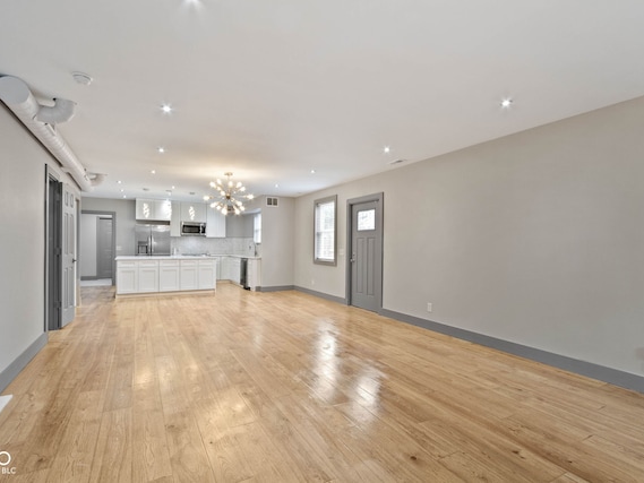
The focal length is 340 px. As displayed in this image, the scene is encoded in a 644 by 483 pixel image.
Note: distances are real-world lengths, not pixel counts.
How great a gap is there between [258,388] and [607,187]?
3859 mm

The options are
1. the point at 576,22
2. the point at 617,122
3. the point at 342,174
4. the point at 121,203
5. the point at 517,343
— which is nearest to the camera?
the point at 576,22

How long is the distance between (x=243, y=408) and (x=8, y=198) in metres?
2.94

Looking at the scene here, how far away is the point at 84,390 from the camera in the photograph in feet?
9.70

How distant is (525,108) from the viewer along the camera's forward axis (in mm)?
3339

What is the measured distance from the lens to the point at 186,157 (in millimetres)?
5293

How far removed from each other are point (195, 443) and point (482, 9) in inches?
125

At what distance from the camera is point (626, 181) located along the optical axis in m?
3.16

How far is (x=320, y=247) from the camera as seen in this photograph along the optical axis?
8.41 meters

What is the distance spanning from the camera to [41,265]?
13.9 ft

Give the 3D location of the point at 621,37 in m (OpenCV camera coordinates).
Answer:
(1.98, -1.34, 2.20)

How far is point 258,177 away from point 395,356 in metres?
4.38

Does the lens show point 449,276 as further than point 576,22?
Yes

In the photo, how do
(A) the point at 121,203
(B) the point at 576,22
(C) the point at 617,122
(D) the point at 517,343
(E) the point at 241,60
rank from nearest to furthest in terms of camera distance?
(B) the point at 576,22 < (E) the point at 241,60 < (C) the point at 617,122 < (D) the point at 517,343 < (A) the point at 121,203

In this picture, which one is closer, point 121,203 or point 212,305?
point 212,305

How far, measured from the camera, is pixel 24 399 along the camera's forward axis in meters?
2.79

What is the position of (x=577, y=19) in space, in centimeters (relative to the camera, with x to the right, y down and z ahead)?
(156, -135, 204)

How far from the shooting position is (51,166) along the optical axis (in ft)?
15.0

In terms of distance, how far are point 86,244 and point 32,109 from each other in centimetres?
890

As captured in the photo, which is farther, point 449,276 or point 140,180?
point 140,180

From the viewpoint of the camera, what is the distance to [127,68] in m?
2.68

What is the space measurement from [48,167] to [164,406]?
367 cm

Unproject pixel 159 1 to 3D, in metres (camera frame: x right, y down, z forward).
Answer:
(-0.92, -1.35, 1.92)
